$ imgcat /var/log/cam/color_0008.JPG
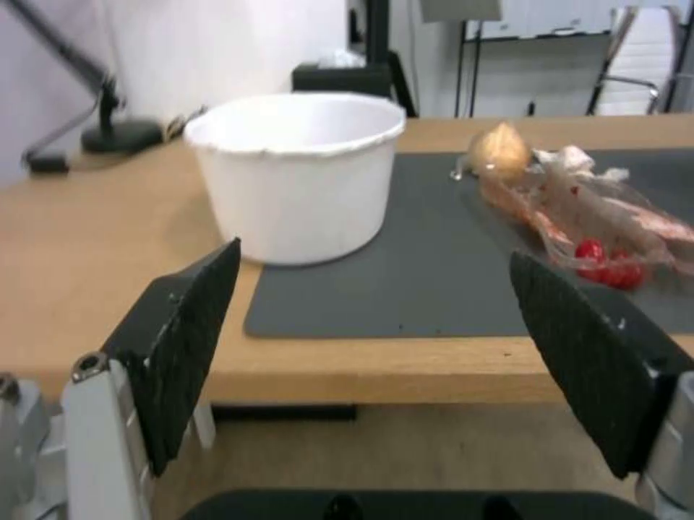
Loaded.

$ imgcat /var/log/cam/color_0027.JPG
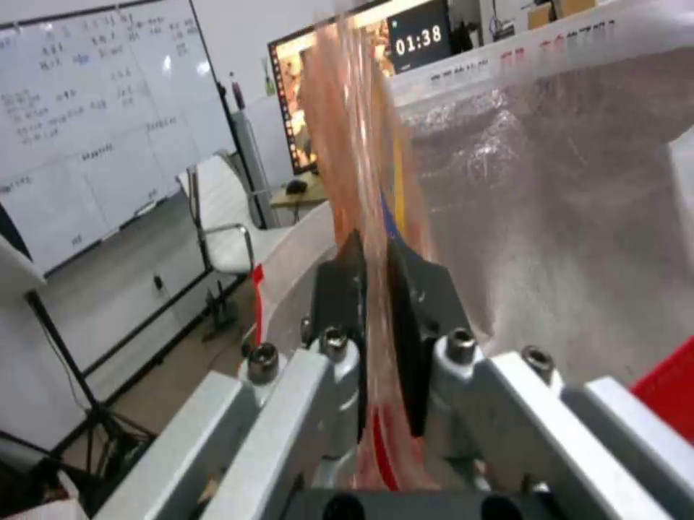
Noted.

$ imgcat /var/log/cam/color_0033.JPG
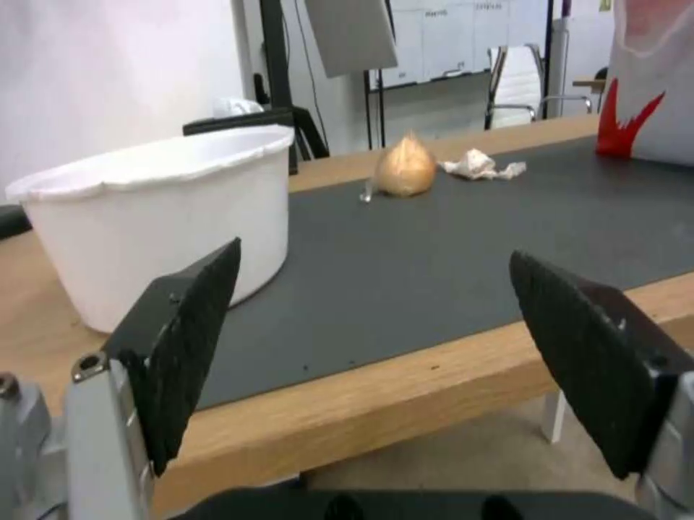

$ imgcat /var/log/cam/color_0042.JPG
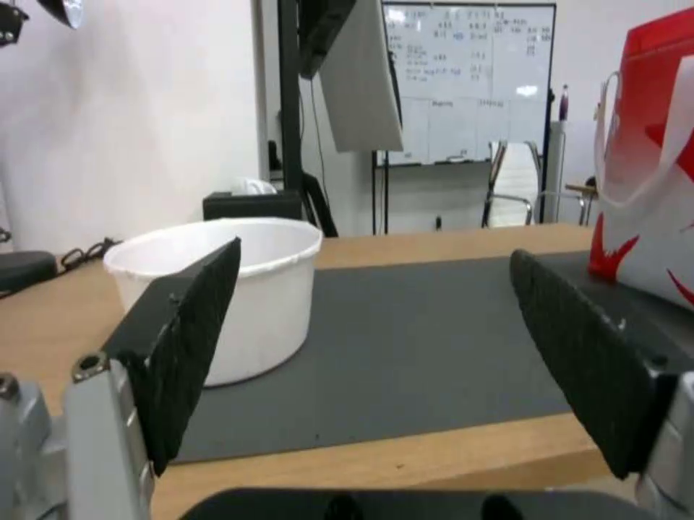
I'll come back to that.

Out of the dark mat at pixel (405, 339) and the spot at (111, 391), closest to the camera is the spot at (111, 391).
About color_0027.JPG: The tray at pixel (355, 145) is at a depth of 5.4 in.
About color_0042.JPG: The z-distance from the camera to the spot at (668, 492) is 2.8 in.
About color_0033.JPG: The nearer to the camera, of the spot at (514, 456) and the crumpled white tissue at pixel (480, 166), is the crumpled white tissue at pixel (480, 166).
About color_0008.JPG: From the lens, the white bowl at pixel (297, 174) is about 11.9 in away.
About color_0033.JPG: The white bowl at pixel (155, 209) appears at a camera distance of 9.4 in.
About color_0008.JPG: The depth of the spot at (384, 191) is 14.4 in.
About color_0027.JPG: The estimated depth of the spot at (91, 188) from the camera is 85.0 in.
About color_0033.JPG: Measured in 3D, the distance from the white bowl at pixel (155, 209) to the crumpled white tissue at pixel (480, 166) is 16.6 in.
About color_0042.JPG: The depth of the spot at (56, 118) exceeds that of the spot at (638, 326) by 25.6 in.
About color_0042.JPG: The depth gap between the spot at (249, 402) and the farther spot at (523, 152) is 92.9 in.
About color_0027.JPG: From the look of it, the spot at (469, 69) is 12.7 in from the camera.
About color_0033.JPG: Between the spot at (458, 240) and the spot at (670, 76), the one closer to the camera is the spot at (458, 240).
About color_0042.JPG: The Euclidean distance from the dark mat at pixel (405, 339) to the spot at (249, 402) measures 7.3 in.
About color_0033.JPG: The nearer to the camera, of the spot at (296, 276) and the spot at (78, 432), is the spot at (78, 432).
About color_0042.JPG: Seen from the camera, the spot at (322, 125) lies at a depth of 115.8 in.
